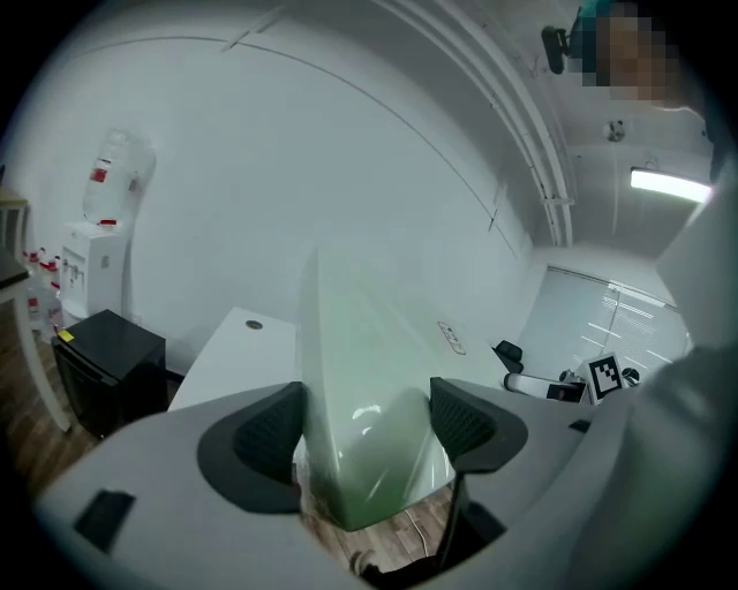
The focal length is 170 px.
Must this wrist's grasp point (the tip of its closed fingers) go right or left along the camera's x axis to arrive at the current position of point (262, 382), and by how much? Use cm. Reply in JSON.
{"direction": "left", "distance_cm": 28.2}

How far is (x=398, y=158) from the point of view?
36.21 inches

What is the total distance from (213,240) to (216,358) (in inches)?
26.04

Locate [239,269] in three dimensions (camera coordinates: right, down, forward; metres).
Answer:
(-0.667, -0.137, 0.768)

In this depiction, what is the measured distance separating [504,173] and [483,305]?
1.494 m

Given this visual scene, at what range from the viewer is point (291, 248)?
84.9 centimetres

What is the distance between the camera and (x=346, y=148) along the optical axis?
31.20 inches

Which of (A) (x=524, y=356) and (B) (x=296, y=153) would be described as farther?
(A) (x=524, y=356)

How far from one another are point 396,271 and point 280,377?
91.9 centimetres

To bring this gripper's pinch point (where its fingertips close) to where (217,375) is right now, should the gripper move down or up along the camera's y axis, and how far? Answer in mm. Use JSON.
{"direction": "down", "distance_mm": 136}

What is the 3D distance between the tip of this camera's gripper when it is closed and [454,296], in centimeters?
155.3

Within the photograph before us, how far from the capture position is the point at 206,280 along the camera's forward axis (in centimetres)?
70.7

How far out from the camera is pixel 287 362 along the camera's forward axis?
19.84 inches

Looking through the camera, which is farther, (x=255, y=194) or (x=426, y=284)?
(x=426, y=284)

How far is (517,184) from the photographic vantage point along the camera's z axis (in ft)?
4.936

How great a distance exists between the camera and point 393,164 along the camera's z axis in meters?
0.921

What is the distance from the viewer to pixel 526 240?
185.7 centimetres

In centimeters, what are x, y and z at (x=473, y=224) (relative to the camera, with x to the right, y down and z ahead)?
(90.9, -62.8, 133.0)

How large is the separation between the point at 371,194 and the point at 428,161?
527 mm

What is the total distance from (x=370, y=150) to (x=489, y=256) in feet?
4.824

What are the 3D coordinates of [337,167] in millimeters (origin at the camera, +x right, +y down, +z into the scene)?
(-174, -696, 812)

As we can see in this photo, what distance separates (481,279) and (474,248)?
36.0cm

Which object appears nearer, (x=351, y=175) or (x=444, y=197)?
(x=351, y=175)

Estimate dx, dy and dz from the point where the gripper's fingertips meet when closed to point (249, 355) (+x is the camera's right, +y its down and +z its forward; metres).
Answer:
(-0.362, 0.124, 0.332)

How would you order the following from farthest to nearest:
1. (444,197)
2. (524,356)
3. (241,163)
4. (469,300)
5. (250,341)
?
(524,356) > (469,300) > (444,197) > (241,163) > (250,341)

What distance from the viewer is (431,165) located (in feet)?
3.345

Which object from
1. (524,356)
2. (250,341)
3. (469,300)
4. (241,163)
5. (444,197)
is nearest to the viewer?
(250,341)
